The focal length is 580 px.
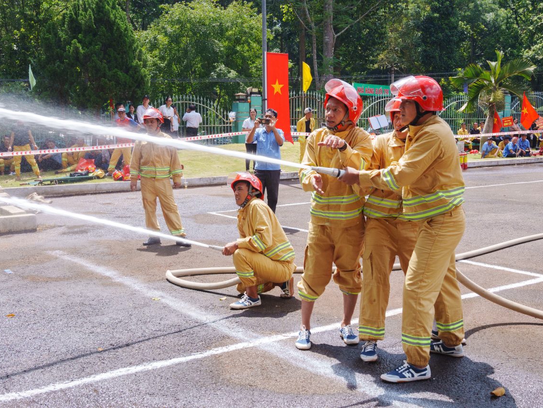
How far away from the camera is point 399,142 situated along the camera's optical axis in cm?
443

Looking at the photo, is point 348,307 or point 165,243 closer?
point 348,307

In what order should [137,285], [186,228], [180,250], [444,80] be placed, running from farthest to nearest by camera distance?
[444,80] → [186,228] → [180,250] → [137,285]

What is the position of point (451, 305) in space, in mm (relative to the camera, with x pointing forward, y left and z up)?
(4378, -1348, -758)

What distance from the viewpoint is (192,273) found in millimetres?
6606

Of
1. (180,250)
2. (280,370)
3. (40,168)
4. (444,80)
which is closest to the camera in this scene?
(280,370)

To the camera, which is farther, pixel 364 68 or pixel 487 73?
pixel 364 68

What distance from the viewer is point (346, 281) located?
15.1 feet

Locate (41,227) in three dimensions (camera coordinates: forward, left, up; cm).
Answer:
(974, 383, -40)

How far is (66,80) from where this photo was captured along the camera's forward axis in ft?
61.4

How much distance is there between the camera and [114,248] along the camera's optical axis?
8.19 metres

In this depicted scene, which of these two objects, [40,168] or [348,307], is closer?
[348,307]

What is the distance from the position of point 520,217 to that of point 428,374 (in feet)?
23.8

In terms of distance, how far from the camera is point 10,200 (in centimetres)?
1035

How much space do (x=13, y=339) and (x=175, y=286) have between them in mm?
1905

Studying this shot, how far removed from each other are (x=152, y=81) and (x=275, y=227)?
24.7m

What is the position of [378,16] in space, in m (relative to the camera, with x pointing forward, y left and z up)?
(38.68, -7.11, 12.38)

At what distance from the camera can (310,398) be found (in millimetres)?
3756

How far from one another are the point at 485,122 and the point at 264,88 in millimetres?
14529

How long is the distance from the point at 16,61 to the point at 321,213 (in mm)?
24813

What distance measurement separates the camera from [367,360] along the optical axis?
4.30m

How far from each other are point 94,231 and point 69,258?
1.78 m

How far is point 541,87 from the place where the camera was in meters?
42.3
